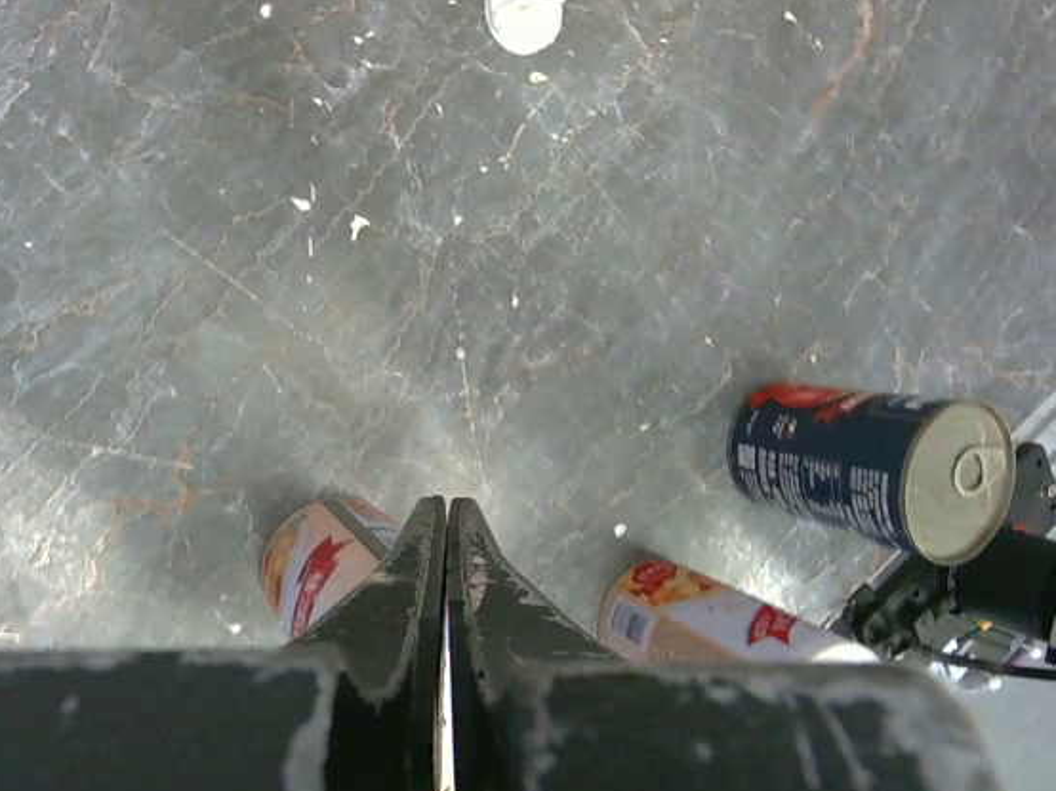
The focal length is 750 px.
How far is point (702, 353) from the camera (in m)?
0.398
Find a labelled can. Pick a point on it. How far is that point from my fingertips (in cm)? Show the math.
Where the fingertips would meet: at (446, 502), depth ≈ 14.9 cm
Labelled can: at (913, 473), depth ≈ 31.7 cm
Forward = object depth - fingertip depth = 31.7 - 14.9 = 16.8 cm
Right of the fingertips ≈ 19.8 cm
Down from the fingertips ≈ 1.0 cm
Total distance = √(forward² + right² + down²) = √(16.8² + 19.8² + 1.0²) = 26.0 cm
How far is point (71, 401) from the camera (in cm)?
28.1
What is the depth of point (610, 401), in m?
0.378
